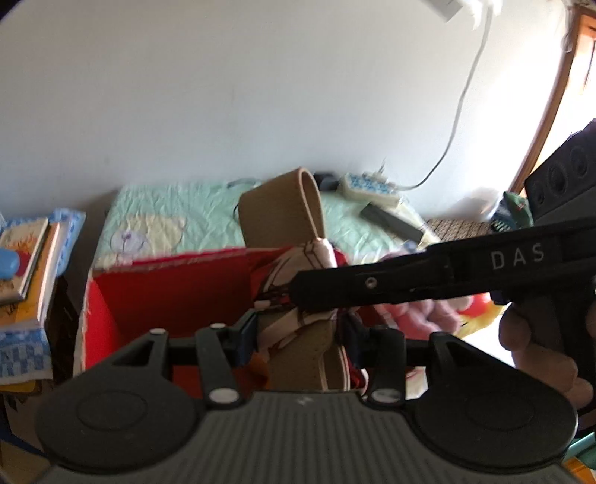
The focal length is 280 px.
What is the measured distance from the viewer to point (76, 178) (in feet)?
1.572

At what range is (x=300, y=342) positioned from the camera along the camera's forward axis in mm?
125

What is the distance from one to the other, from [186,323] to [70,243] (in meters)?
0.352

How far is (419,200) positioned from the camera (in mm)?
973

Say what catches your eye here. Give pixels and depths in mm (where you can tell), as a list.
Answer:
- looped tan strap (283,216): 149 mm
- bed (179,212): 528 mm
- red-and-white printed scarf (313,261)
- white power strip (369,186): 725 mm
- pink plush toy (428,313): 351 mm

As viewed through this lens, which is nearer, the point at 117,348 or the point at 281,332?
the point at 281,332

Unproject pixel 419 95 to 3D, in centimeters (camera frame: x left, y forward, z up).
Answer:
(-32.4, 67.3, 44.6)

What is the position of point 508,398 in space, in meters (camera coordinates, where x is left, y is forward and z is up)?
(-0.051, 0.049, -0.038)

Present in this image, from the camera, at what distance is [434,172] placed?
35.67 inches

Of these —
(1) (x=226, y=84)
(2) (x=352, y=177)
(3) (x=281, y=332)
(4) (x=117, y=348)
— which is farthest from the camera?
(2) (x=352, y=177)

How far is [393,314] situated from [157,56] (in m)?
0.634

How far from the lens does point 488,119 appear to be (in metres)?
0.816

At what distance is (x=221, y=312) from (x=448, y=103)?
0.870 m

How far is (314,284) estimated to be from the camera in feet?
0.371

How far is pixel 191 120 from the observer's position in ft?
1.739

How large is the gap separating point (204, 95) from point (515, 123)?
1.221 meters

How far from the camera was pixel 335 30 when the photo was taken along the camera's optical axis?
486mm

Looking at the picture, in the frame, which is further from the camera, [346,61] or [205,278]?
[346,61]
